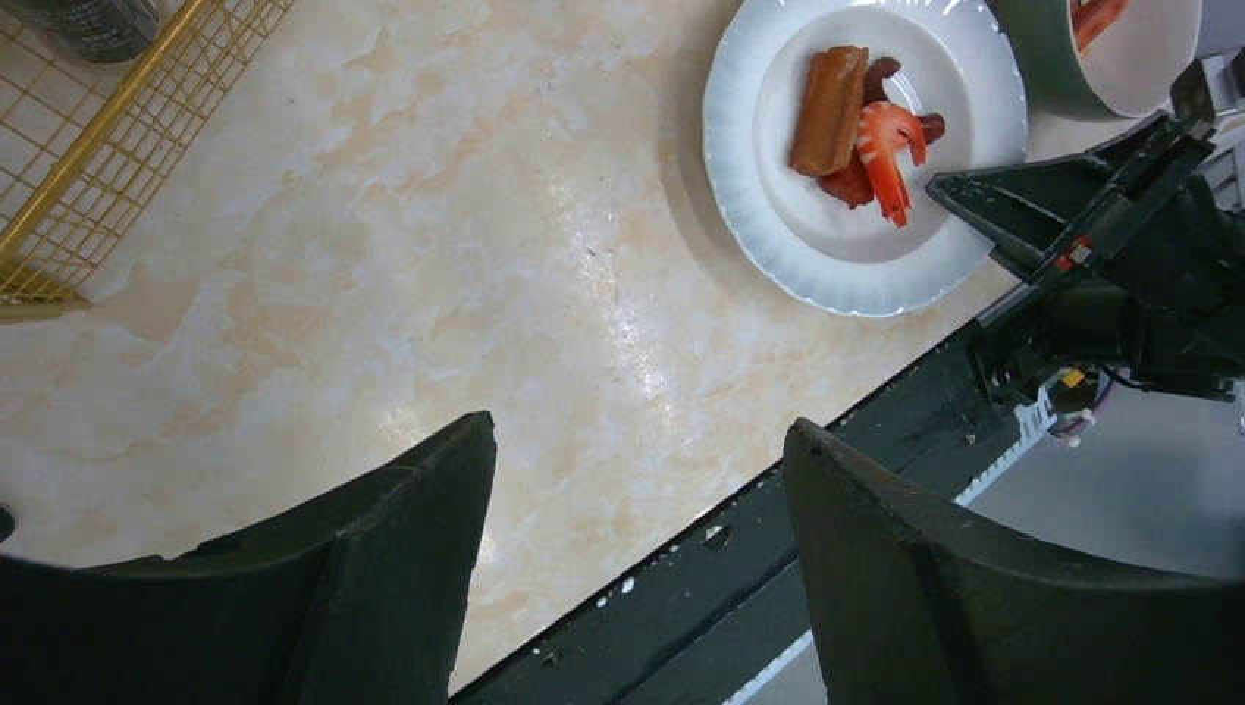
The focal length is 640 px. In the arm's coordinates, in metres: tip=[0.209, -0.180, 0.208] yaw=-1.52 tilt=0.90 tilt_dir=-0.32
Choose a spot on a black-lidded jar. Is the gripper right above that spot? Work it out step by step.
Black-lidded jar: pixel (102, 30)
Where the gripper would land: (474, 373)
Gap right in the image ≈ -0.129 m
Gap up in the image ≈ 0.119 m
Image right, in the arm's axes = (cos(yaw), sin(yaw)) = (cos(-1.52), sin(-1.52)) = (0.051, -0.999)
Image up, in the arm's axes = (-sin(yaw), cos(yaw)) = (0.999, 0.051)
Move = gap right · image right + gap up · image up = -0.129 · (0.051, -0.999) + 0.119 · (0.999, 0.051) = (0.112, 0.135) m
New position = tip + move = (0.209, -0.180) + (0.112, 0.135) = (0.321, -0.045) m
Length of the move = √(0.112² + 0.135²) = 0.175 m
Lined up (within 0.02 m)? 0.175 ≥ 0.02, so no
